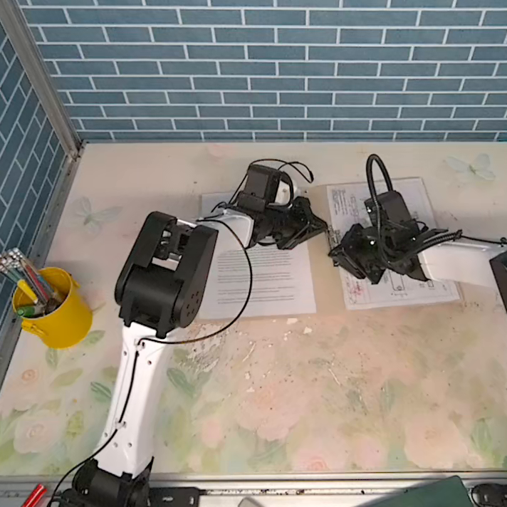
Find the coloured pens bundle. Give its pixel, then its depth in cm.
(11, 263), 82.7 cm
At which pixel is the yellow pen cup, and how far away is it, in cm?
(62, 316), 84.2 cm
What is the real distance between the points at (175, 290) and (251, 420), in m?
0.337
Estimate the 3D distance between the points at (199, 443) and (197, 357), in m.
0.141
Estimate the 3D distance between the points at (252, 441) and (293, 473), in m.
0.080
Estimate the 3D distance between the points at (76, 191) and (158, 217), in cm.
58.5
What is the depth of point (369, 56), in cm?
109.4
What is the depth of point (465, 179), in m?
1.181
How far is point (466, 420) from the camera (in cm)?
84.1
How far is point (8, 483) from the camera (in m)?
0.794
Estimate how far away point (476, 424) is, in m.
0.838
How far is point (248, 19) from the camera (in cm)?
103.7
